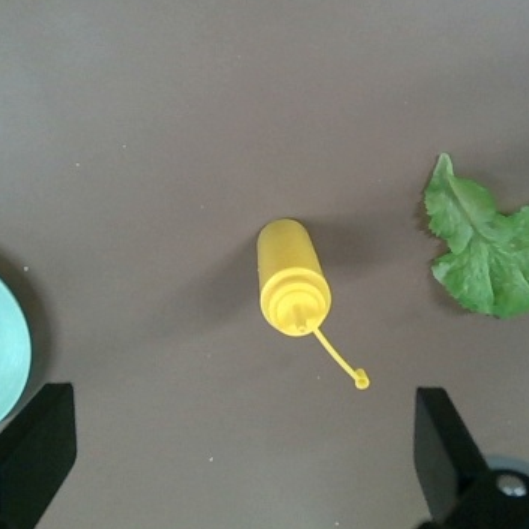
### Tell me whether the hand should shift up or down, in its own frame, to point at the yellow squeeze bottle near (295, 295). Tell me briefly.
Go down.

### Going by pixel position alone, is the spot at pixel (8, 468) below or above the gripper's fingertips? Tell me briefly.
The spot at pixel (8, 468) appears below the gripper's fingertips in the image.

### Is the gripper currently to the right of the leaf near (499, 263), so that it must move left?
No

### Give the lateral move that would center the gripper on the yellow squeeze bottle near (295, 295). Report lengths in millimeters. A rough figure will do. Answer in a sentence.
The lateral shift required before the jaws line up with the yellow squeeze bottle near (295, 295) is 18 millimetres to the right.

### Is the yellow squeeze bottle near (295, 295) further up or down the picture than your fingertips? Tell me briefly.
In the picture, the yellow squeeze bottle near (295, 295) appears further up.

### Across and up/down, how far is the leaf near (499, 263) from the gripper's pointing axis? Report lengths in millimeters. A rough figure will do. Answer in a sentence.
Move the gripper 210 millimetres to the right and 51 millimetres down.

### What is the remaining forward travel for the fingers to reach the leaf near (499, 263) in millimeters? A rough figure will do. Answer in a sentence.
Moving straight along its axis, the tool tip reaches the level of the leaf near (499, 263) after 368 millimetres.

